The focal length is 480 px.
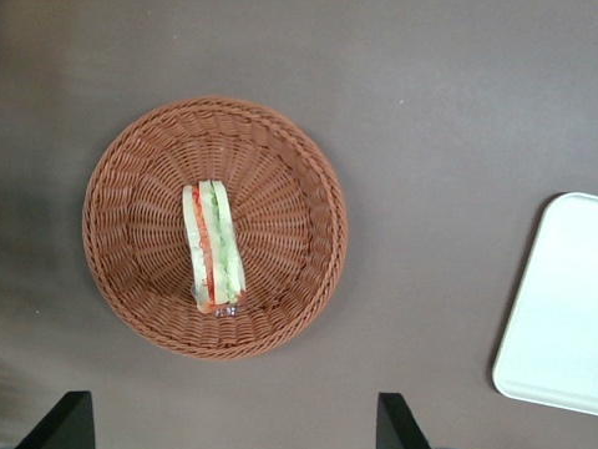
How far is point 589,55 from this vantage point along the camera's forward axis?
56.0 cm

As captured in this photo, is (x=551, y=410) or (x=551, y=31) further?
(x=551, y=410)

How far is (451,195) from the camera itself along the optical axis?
579 mm

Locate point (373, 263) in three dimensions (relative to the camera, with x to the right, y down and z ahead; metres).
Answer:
(0.089, 0.048, 0.590)

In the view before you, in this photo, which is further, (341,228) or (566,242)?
(566,242)

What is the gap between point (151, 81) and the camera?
0.55 meters

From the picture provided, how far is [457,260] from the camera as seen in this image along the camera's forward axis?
59.0cm

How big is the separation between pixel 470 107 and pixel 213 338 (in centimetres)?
40.0

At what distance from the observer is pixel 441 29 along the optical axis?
552mm

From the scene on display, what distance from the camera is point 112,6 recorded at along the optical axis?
1.777ft

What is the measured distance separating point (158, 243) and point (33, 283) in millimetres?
172

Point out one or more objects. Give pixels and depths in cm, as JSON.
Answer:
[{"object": "sandwich", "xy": [213, 247], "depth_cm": 50.3}, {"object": "basket", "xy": [122, 231], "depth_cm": 56.8}, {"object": "tray", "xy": [572, 352], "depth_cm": 60.6}]

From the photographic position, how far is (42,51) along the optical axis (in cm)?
54.6

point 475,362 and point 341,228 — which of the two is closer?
point 341,228

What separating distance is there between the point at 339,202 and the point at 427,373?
25.6cm

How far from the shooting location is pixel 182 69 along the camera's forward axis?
0.55 m

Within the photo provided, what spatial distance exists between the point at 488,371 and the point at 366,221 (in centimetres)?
24.7

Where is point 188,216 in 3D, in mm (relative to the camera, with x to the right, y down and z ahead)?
(-121, -9, 526)
